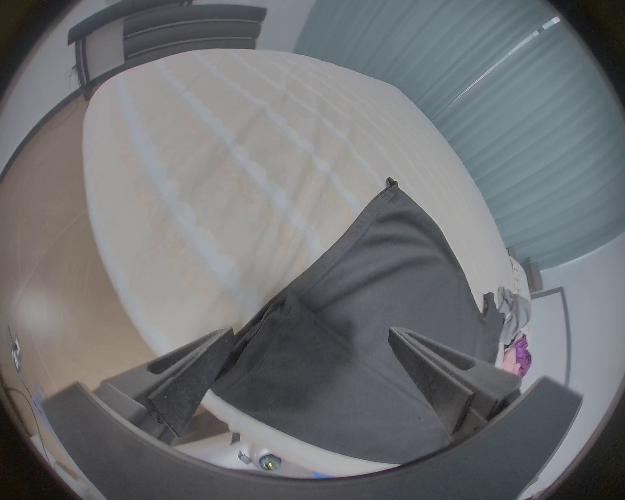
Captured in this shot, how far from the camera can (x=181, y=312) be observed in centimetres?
9.7

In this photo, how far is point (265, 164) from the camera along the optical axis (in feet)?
0.514

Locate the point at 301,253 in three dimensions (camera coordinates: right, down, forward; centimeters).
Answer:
(-0.9, 0.3, 14.6)

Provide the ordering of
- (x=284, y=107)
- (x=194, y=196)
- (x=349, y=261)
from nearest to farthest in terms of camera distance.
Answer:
(x=194, y=196), (x=349, y=261), (x=284, y=107)

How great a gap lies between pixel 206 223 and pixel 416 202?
12.04 inches

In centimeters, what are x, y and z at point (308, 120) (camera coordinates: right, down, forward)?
(-0.5, -18.8, 20.8)

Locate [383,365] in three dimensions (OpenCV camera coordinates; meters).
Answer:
(0.070, 0.113, 0.139)

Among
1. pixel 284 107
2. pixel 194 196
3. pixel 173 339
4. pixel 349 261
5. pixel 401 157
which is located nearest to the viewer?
pixel 173 339

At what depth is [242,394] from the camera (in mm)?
94

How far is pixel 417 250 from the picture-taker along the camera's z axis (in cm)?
21.5

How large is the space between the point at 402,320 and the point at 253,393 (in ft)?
0.540

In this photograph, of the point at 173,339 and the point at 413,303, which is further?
the point at 413,303

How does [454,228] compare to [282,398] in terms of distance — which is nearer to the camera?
[282,398]

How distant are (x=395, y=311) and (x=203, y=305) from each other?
0.182 metres

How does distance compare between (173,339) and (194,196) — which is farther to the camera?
(194,196)

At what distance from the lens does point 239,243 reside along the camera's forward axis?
12.7cm

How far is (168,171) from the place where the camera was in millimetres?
114

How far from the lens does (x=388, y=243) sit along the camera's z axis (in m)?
0.192

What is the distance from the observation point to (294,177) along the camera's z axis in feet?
0.547

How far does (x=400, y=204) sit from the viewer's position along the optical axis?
219 millimetres

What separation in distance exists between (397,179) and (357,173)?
0.096 metres

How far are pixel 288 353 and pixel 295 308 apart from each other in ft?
0.114

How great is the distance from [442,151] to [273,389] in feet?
2.900
